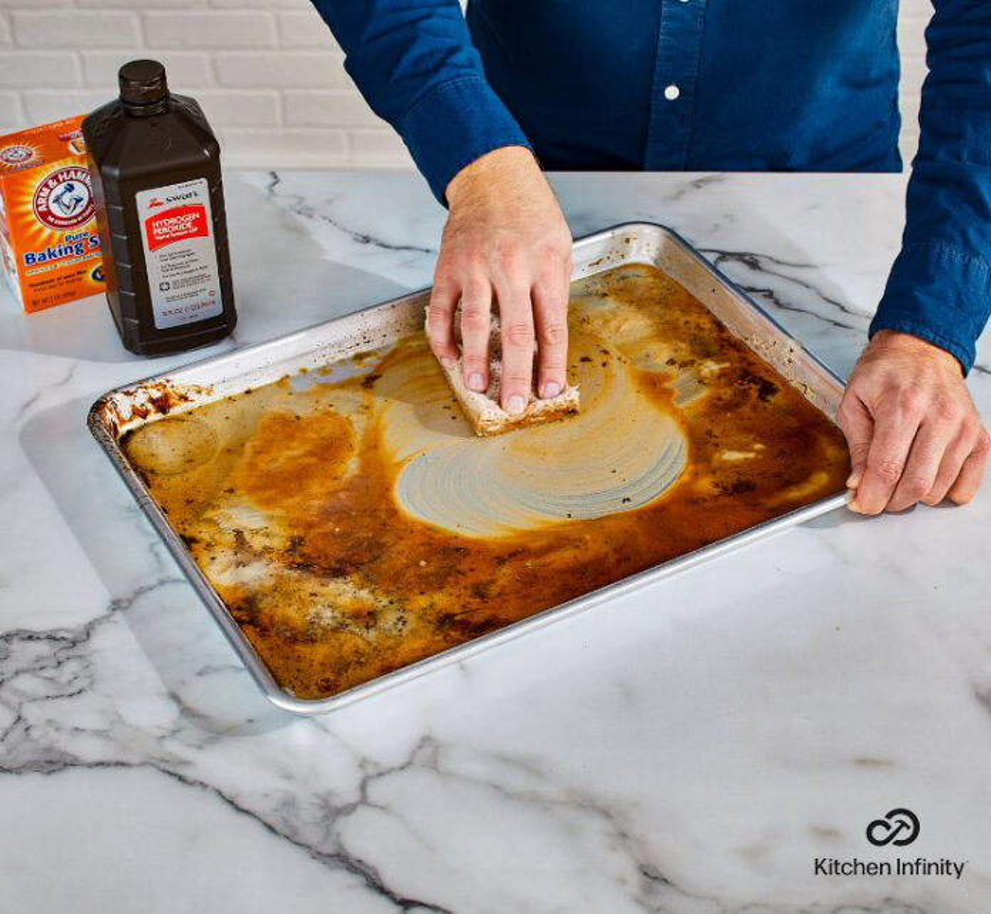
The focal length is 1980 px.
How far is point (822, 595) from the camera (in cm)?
123.2
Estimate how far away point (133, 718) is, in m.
1.158
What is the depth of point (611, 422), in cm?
134.8
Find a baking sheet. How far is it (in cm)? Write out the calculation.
Location: (409, 321)
Endpoints: (130, 480), (796, 343)
Size in the image = √((796 - 130)² + (480 - 343)²) = 680 px
Real size ≈ 47.6 cm
Depth = focal length × real size / size in the image = 1980 × 47.6 / 680 = 138.6 cm
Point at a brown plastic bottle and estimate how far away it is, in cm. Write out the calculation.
Location: (160, 217)
Endpoints: (137, 60), (180, 350)
Size in the image = √((180 - 137)² + (350 - 60)²) = 293 px
Real size ≈ 19.4 cm
Depth = focal length × real size / size in the image = 1980 × 19.4 / 293 = 131.1 cm
